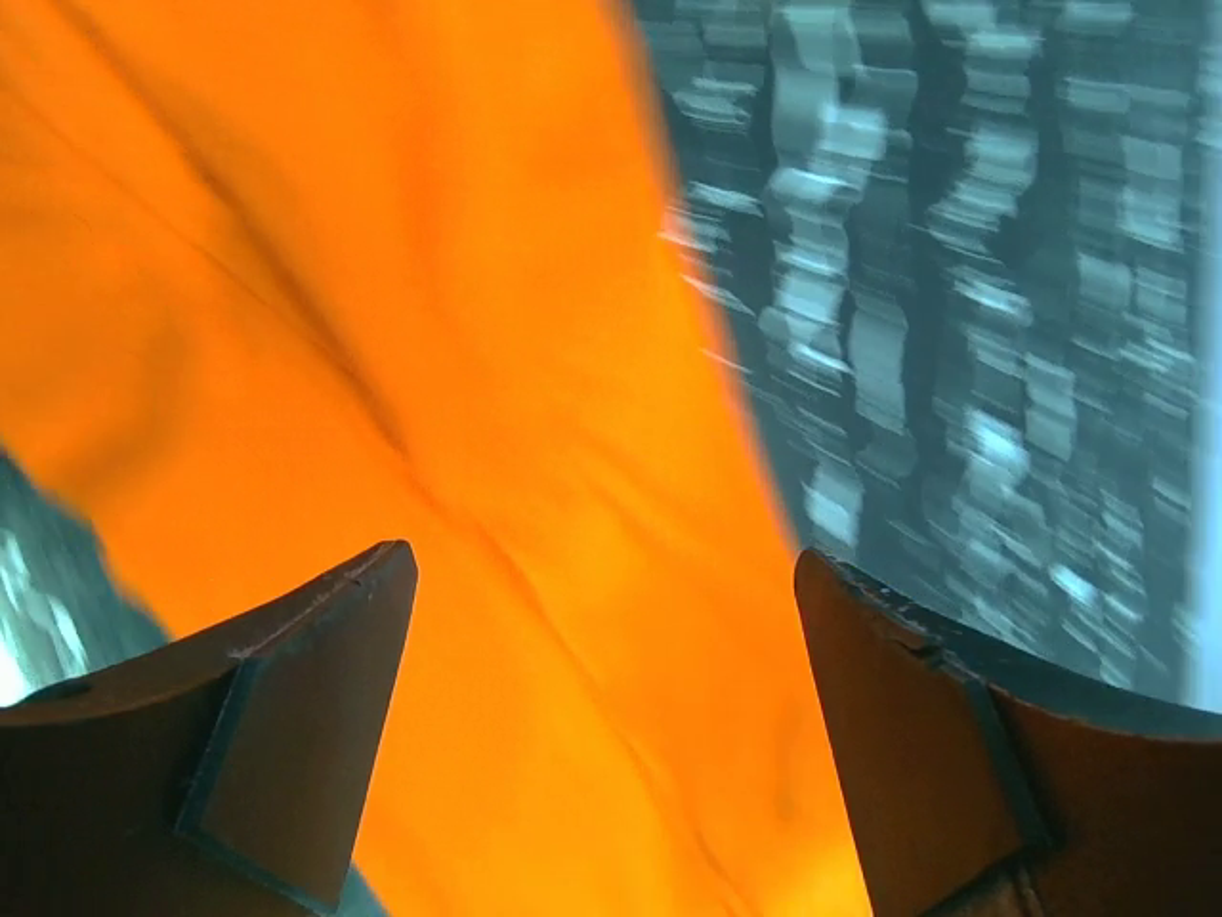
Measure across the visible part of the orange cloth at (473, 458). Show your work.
Real span ≈ 24.6 cm
Endpoints: (18, 458), (757, 458)
Span in pixels = 757 - 18 = 739 px
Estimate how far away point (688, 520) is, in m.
0.297
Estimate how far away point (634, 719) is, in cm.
29.3
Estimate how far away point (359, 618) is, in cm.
11.5
